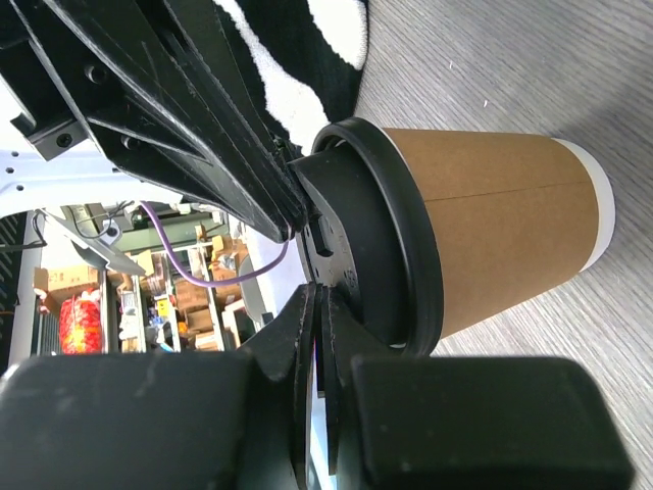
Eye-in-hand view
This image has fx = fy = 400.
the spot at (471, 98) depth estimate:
20.6 cm
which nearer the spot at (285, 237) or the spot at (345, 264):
the spot at (345, 264)
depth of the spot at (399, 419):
3.3 cm
